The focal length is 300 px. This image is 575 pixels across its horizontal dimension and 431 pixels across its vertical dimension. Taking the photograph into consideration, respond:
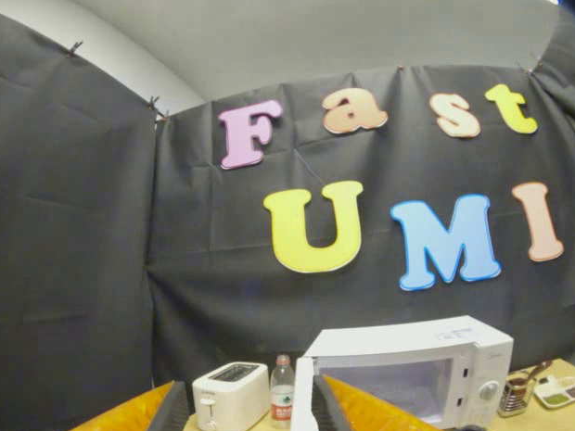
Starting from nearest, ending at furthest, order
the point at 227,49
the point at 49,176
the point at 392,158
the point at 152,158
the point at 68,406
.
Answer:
the point at 68,406 < the point at 49,176 < the point at 392,158 < the point at 152,158 < the point at 227,49

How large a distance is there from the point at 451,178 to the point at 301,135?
60.5 cm

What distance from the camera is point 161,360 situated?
94.0 centimetres

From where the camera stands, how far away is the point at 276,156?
115.6 cm

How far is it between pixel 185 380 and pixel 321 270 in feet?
2.300

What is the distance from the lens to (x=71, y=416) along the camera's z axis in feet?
1.642

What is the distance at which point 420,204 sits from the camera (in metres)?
0.955

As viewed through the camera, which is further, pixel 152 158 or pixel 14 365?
pixel 152 158

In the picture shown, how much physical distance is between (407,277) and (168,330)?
2.892 ft

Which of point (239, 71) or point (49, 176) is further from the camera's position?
point (239, 71)

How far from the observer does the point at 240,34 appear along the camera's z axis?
7.010ft

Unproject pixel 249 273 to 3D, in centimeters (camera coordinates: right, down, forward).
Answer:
(-12.7, 22.6, 98.6)

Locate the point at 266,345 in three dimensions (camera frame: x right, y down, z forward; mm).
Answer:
(-59, 485, 891)

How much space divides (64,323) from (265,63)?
2761mm

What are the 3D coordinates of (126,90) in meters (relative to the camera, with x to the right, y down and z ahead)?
(-0.752, -0.733, 1.187)

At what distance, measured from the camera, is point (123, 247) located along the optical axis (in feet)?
3.146

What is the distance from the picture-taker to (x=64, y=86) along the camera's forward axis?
819mm

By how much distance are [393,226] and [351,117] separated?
0.527 meters

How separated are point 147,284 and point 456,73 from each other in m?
1.739

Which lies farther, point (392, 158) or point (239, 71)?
point (239, 71)

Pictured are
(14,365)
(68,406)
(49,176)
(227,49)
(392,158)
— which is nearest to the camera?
(14,365)

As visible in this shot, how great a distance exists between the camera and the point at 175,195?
3.839 feet

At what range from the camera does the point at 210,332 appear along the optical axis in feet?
3.076
